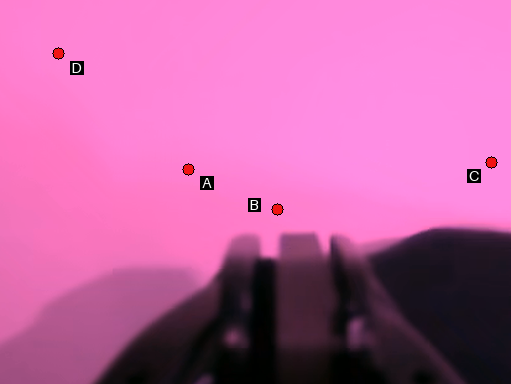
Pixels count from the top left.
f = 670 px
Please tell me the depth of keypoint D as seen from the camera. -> 174 mm
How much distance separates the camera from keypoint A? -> 173 mm
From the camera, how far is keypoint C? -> 181 mm
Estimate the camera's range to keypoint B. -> 174 mm
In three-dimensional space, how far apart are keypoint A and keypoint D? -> 42 mm
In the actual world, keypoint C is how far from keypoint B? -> 60 mm
